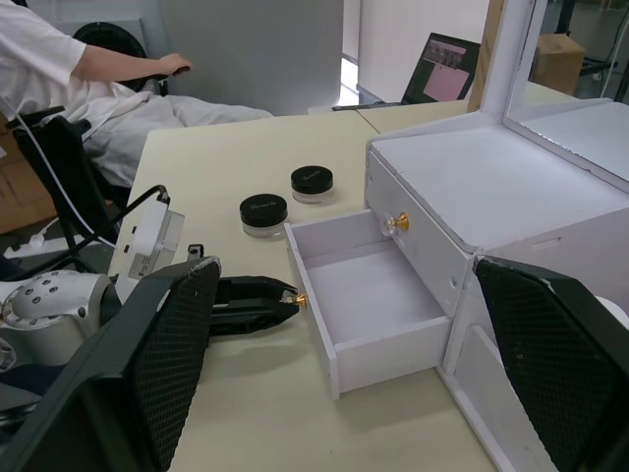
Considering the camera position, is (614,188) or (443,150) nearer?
(614,188)

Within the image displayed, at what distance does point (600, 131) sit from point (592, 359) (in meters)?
0.316

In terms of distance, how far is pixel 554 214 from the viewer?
0.740 feet

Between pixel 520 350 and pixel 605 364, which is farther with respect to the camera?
pixel 520 350

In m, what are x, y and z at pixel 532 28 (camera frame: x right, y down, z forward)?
(0.171, -0.161, 0.303)

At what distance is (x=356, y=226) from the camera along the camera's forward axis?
0.368 meters

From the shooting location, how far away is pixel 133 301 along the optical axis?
0.071 meters

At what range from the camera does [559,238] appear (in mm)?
225

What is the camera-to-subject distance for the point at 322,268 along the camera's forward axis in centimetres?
37.8

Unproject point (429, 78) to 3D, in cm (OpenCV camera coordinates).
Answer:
(33.4, -44.8, 112.6)

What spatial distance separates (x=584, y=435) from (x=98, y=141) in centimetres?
121.8

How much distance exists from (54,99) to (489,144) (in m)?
1.262

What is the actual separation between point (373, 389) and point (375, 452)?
1.71 inches

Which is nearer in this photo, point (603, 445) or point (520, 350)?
point (603, 445)

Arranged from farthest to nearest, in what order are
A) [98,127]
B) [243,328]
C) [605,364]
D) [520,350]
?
[98,127], [243,328], [520,350], [605,364]

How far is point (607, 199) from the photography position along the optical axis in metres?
0.234

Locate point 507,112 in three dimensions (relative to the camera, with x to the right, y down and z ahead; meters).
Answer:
(0.171, -0.106, 0.344)

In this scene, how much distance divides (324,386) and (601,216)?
0.208 meters

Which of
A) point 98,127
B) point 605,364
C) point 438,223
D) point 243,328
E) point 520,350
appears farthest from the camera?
point 98,127

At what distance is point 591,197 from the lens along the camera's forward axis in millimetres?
238

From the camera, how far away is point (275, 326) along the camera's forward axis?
0.325 meters

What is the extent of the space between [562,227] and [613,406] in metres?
0.188

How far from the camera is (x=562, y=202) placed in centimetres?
23.6
